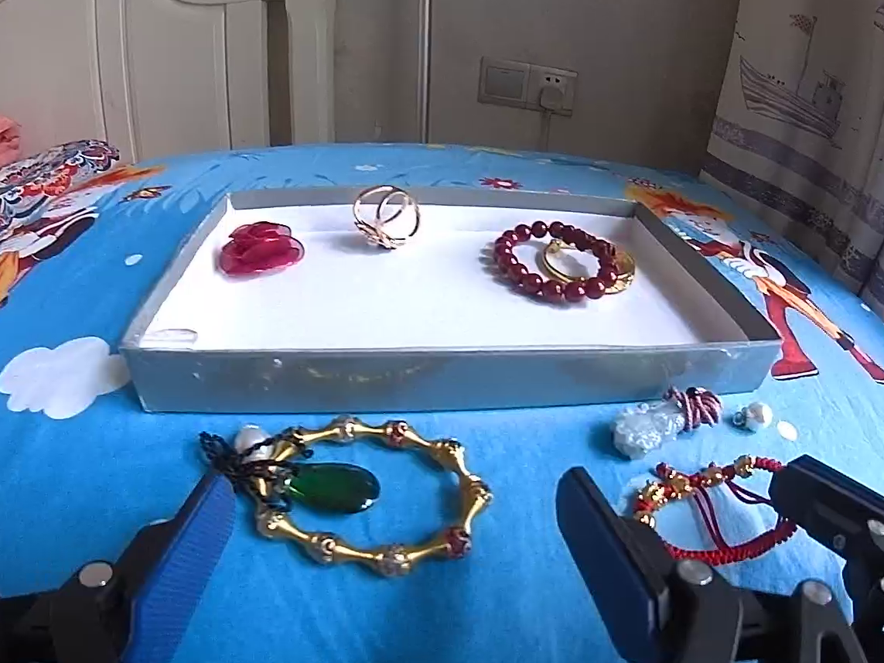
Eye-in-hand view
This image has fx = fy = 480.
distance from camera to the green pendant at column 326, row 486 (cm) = 14.8
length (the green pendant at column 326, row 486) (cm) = 3.0
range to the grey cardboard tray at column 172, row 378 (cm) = 16.4
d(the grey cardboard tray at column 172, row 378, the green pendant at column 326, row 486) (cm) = 7.1
